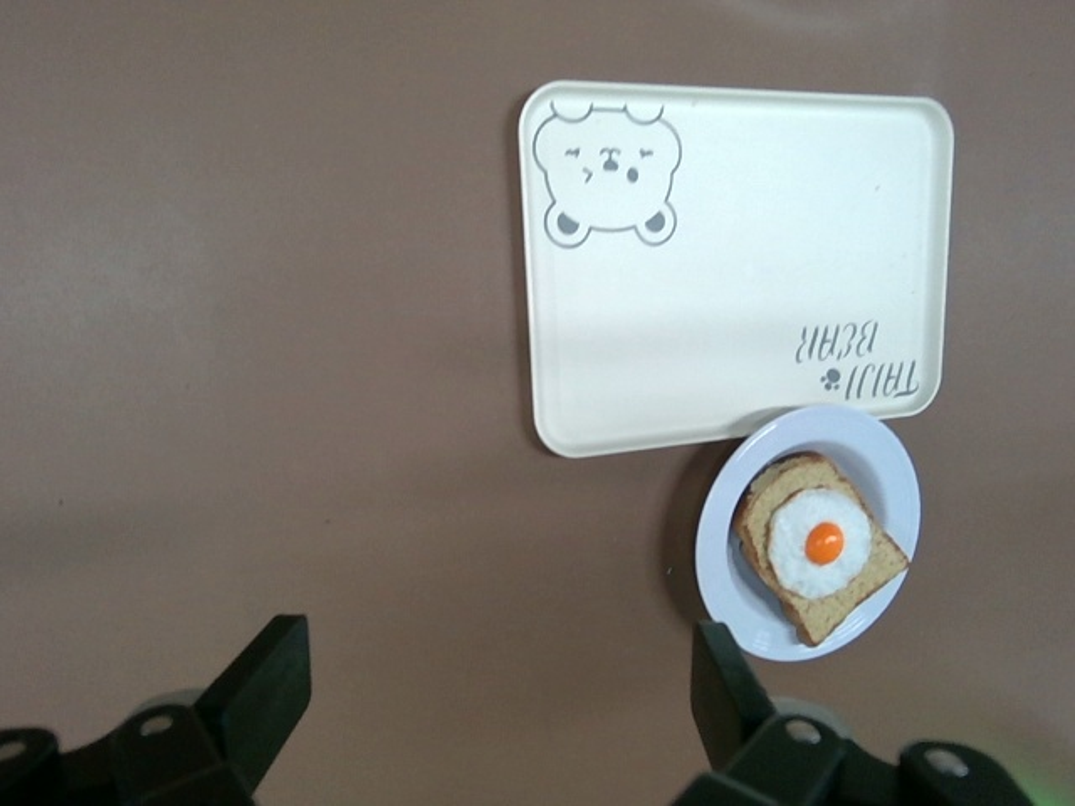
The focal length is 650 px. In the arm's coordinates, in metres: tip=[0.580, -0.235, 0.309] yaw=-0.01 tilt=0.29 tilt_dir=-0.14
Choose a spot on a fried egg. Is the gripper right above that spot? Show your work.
Fried egg: pixel (823, 544)
Going straight down, the gripper lands at: (404, 448)
Gap right in the image ≈ 0.323 m
Gap up in the image ≈ -0.096 m
Image right, in the arm's axes = (cos(yaw), sin(yaw)) = (cos(-0.01), sin(-0.01)) = (1.000, -0.010)
Image up, in the arm's axes = (-sin(yaw), cos(yaw)) = (0.010, 1.000)
Move = gap right × image right + gap up × image up = 0.323 × (1.000, -0.010) + (-0.096) × (0.010, 1.000) = (0.322, -0.099) m
Goal = tip + move = (0.580, -0.235) + (0.322, -0.099) = (0.902, -0.334) m
Distance to move = √(0.322² + (-0.099)²) = 0.337 m
Lined up (within 0.02 m)? 0.337 ≥ 0.02, so no
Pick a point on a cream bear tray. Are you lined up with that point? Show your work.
Cream bear tray: pixel (739, 220)
Going straight down, the gripper lands at: (404, 448)
Gap right in the image ≈ 0.266 m
Gap up in the image ≈ 0.164 m
Image right, in the arm's axes = (cos(yaw), sin(yaw)) = (cos(-0.01), sin(-0.01)) = (1.000, -0.010)
Image up, in the arm's axes = (-sin(yaw), cos(yaw)) = (0.010, 1.000)
Move = gap right × image right + gap up × image up = 0.266 × (1.000, -0.010) + 0.164 × (0.010, 1.000) = (0.268, 0.161) m
Goal = tip + move = (0.580, -0.235) + (0.268, 0.161) = (0.848, -0.074) m
Distance to move = √(0.268² + 0.161²) = 0.313 m
Lined up (within 0.02 m)? 0.313 ≥ 0.02, so no
